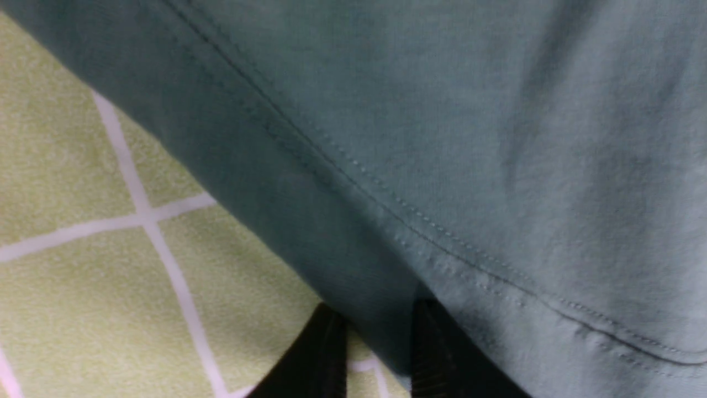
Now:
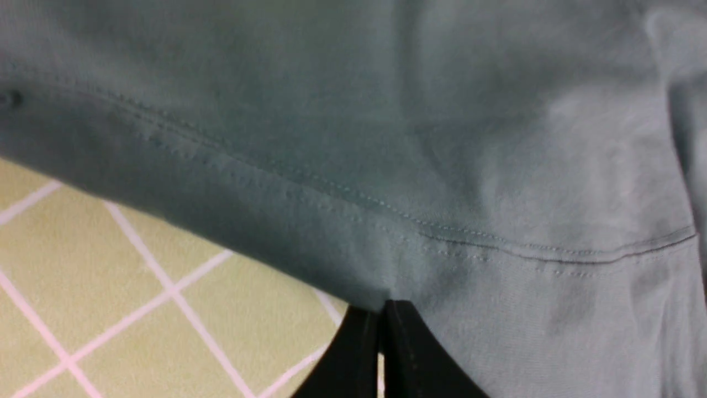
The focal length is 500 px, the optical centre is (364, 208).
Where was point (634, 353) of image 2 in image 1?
out of view
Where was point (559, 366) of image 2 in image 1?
out of view
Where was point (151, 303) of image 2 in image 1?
[102, 225]
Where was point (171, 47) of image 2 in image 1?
out of view
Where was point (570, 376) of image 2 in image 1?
out of view
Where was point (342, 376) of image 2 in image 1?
on the gripper
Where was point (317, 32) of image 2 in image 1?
out of view
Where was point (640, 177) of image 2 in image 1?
out of view
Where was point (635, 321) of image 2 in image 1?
out of view
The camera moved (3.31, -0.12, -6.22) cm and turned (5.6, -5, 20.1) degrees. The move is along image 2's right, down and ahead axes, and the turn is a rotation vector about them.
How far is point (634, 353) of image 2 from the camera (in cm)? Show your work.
In image 1: out of view, so can't triangulate
Depth ≈ 21.6 cm
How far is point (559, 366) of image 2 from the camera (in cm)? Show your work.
In image 1: out of view, so can't triangulate
Depth ≈ 20.5 cm
